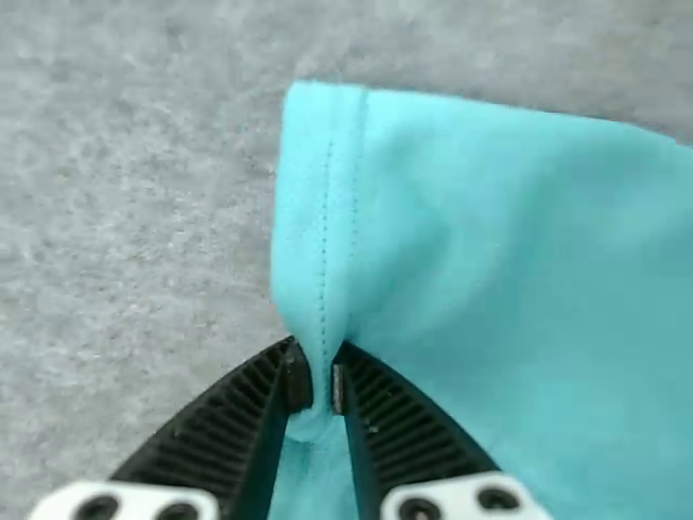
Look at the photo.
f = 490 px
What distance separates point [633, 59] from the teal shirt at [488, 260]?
Close to 6.0 cm.
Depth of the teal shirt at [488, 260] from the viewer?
Close to 12.4 cm.
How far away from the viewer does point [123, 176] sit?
Point [123, 176] sits about 13.5 cm away.
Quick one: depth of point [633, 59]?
Estimated at 12.1 cm.
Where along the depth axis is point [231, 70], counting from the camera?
The depth is 12.5 cm.
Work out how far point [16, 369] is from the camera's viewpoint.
The depth is 15.6 cm.
